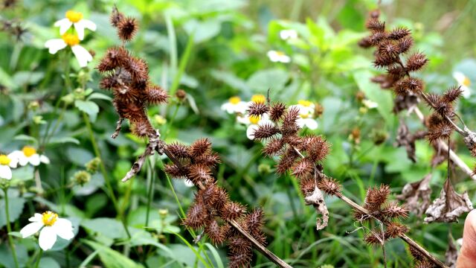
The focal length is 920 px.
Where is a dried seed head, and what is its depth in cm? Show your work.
Position in the image: (196, 216)
Edge pixels: (191, 228), (201, 202)
Size in pixels = sqrt((201 - 191)^2 + (228 - 202)^2) = 28 px
Physical size ≈ 1.6 cm
Depth = focal length * physical size / size in pixels = 920 * 1.6 / 28 = 52.6 cm
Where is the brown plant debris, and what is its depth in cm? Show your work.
Position in the image: (448, 205)
Edge pixels: (425, 220), (467, 193)
Size in pixels = sqrt((467 - 425)^2 + (220 - 193)^2) = 50 px
Physical size ≈ 3.4 cm
Depth = focal length * physical size / size in pixels = 920 * 3.4 / 50 = 62.6 cm
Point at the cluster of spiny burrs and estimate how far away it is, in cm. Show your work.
Position in the image: (130, 80)
Edge pixels: (114, 9), (142, 135)
Size in pixels = sqrt((142 - 114)^2 + (135 - 9)^2) = 129 px
Physical size ≈ 7.6 cm
Depth = focal length * physical size / size in pixels = 920 * 7.6 / 129 = 54.2 cm
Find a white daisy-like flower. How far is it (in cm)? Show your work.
Position in the image: (48, 228)
Edge pixels: (21, 228), (72, 229)
Size in pixels = sqrt((72 - 21)^2 + (229 - 228)^2) = 51 px
Physical size ≈ 3.4 cm
Depth = focal length * physical size / size in pixels = 920 * 3.4 / 51 = 61.3 cm
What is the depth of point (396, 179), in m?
0.912
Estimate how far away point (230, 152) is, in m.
0.944
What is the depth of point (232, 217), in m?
0.546
